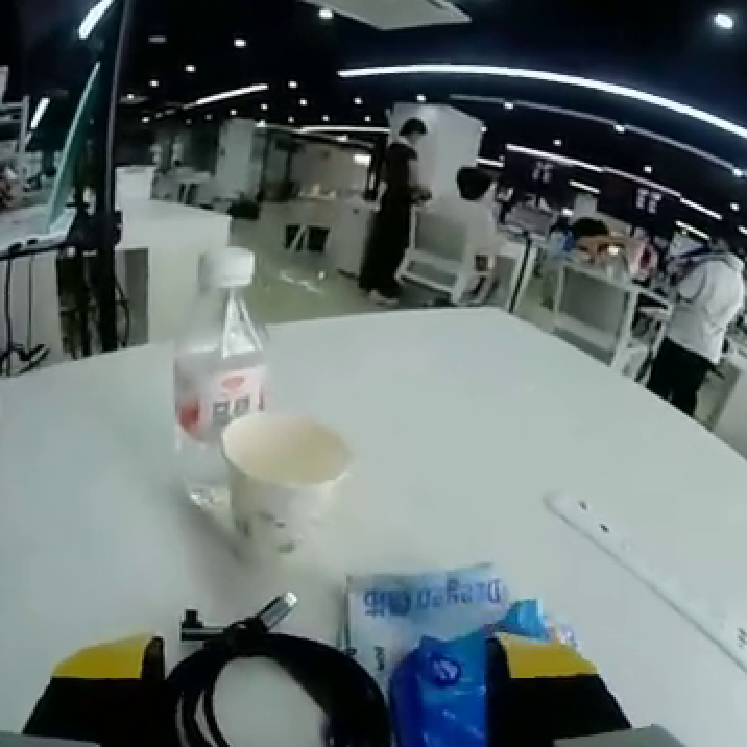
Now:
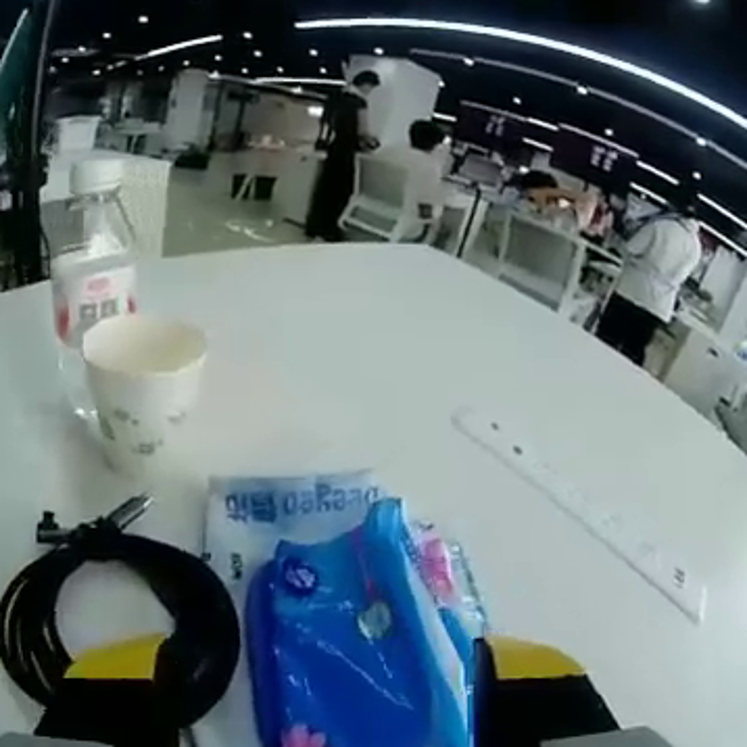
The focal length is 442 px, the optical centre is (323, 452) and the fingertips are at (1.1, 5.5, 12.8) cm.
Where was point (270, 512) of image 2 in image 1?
[405, 606]
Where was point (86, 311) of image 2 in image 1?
[219, 409]
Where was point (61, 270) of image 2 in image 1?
[190, 365]
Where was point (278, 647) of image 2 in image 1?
[427, 733]
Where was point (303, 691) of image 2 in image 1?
out of view
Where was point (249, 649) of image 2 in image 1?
[397, 734]
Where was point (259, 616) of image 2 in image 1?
[406, 704]
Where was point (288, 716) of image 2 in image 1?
out of view
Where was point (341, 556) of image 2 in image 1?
[479, 649]
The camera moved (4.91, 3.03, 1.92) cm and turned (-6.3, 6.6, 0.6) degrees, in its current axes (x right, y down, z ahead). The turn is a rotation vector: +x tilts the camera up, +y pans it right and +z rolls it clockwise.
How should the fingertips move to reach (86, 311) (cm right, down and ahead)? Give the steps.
Match in image 1: (219, 409)
Lens distortion: too large to triangulate
Depth ≈ 22.7 cm
Right of the camera ≈ -14.2 cm
Down from the camera ≈ -8.4 cm
From the fingertips = (right, down, depth) - fingertips = (-14.2, -8.4, 22.7) - (1.1, 5.5, 12.8) = (-15.3, -13.9, 9.9) cm
Would closing now pinch that exact spot? no
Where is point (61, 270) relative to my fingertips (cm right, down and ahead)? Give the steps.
Match in image 1: (190, 365)
Lens distortion: too large to triangulate
Depth ≈ 21.4 cm
Right of the camera ≈ -15.7 cm
Down from the camera ≈ -10.9 cm
From the fingertips = (right, down, depth) - fingertips = (-15.7, -10.9, 21.4) - (1.1, 5.5, 12.8) = (-16.8, -16.4, 8.6) cm
Would closing now pinch that exact spot? no
